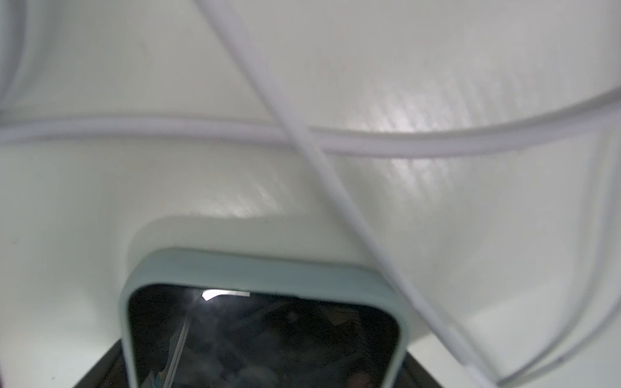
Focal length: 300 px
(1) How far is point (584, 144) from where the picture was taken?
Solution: 3.1 inches from the camera.
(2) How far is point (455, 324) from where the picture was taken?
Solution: 4.0 inches from the camera.
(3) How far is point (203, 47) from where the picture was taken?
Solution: 2.2 inches from the camera.
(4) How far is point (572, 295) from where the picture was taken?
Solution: 4.0 inches from the camera.
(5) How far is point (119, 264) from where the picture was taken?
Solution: 3.0 inches from the camera.
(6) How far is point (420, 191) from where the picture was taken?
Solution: 3.1 inches from the camera.
